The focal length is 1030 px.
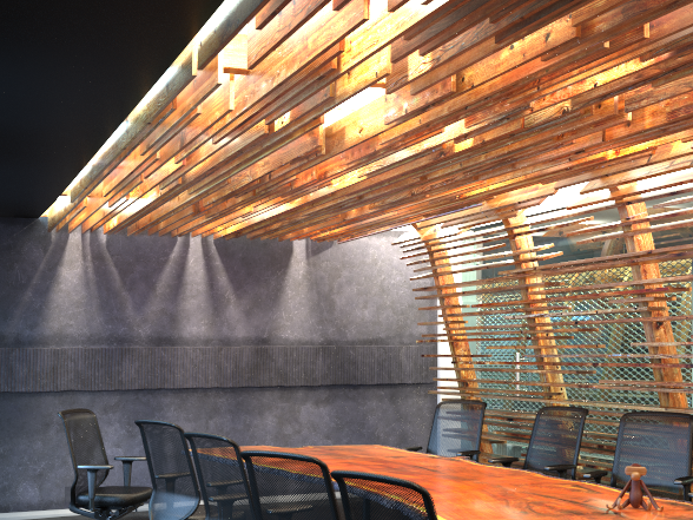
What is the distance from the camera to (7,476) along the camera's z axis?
428 inches

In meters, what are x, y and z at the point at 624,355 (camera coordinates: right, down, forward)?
(2.11, 0.71, 8.11)

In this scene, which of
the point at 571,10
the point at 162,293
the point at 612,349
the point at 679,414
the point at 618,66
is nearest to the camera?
the point at 571,10

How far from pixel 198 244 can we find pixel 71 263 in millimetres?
1406

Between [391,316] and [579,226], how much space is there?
2.88m

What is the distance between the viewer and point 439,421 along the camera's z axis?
383 inches

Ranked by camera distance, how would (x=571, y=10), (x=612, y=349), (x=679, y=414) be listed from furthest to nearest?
(x=612, y=349) > (x=679, y=414) > (x=571, y=10)

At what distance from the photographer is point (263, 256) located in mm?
12040

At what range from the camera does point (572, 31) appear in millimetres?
4305

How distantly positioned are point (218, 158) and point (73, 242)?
15.4ft

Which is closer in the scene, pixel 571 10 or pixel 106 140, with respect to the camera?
pixel 571 10

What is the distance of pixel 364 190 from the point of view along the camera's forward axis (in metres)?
8.46

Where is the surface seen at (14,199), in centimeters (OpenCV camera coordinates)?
(-305, -55, 953)

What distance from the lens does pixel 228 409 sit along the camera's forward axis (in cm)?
1176

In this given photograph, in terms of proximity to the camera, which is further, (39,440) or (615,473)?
(39,440)

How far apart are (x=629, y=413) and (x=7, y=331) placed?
21.0 ft

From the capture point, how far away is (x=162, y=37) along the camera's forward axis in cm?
469

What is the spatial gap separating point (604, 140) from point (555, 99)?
3.66 feet

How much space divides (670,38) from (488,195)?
434 centimetres

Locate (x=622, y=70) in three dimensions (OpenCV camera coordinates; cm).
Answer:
(133, -90, 489)

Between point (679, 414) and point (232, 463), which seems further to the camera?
point (679, 414)

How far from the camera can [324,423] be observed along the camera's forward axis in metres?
12.2

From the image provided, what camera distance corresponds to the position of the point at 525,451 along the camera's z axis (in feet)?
37.3
